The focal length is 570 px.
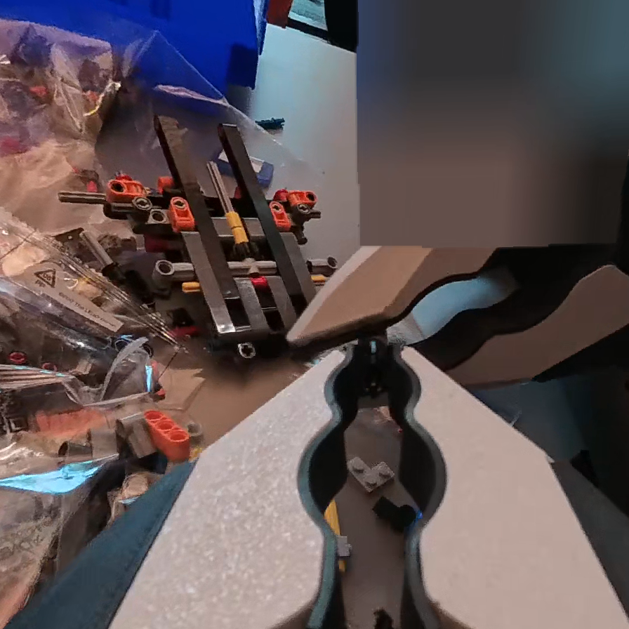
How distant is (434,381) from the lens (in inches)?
4.47

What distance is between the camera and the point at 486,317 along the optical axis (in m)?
0.158

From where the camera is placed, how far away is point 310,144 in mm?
428

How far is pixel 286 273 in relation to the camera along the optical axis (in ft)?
0.905

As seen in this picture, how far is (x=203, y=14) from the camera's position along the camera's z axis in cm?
37.2

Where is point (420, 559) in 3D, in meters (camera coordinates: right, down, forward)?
(0.014, 0.033, 0.071)

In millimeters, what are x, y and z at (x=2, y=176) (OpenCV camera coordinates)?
(-141, -59, 294)

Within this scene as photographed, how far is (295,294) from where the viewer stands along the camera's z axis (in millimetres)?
273

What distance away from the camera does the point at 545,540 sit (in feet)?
0.237

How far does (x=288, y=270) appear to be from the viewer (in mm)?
277

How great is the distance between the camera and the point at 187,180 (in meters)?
0.278

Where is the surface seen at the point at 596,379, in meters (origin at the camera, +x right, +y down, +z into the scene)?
(0.150, 0.035, 0.283)
